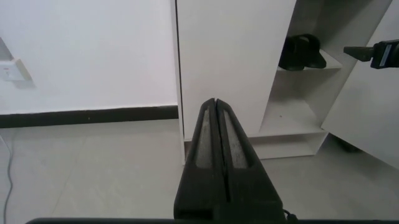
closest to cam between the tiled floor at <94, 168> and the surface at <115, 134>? The closer one is the tiled floor at <94, 168>.
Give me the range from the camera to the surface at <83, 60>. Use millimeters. About 670 millimeters.
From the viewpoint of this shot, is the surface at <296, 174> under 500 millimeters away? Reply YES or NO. NO
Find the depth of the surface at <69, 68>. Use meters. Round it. Maybe 0.68 meters.
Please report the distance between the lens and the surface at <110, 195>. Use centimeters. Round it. About 62 centimeters from the camera.
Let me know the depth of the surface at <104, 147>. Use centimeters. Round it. Roughly 74 centimeters.
